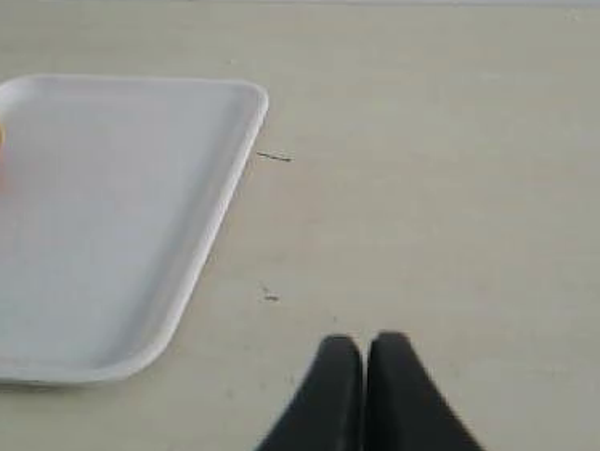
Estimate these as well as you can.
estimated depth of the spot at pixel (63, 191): 0.469m
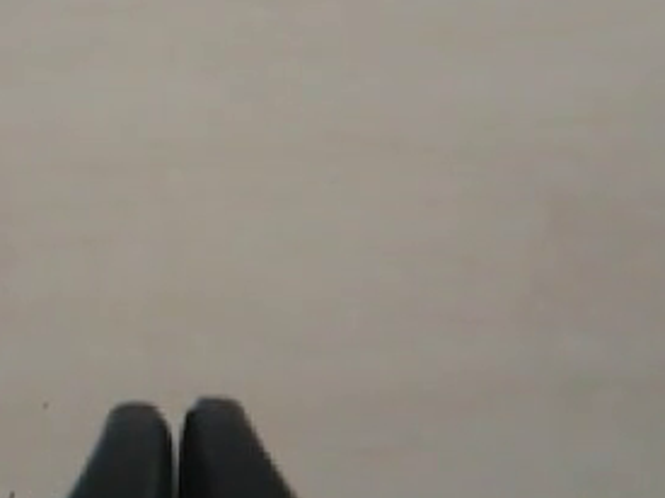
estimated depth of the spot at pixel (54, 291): 0.404m
